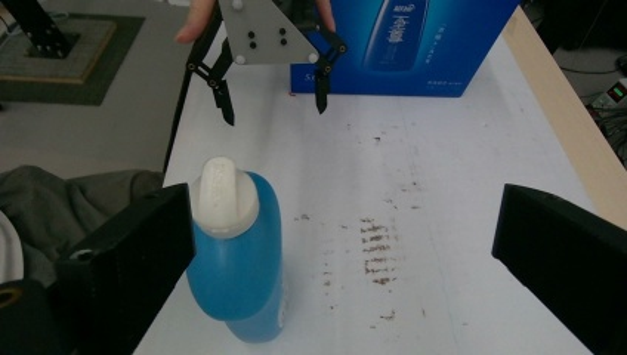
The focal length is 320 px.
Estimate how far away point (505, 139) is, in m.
0.424
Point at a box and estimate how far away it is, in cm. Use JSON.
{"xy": [419, 40], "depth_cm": 38.0}
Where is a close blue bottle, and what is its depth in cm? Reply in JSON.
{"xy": [235, 265], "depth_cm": 15.8}
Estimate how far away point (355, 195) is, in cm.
37.2
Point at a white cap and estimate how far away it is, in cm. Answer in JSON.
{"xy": [222, 191], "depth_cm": 14.4}
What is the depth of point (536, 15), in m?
1.581
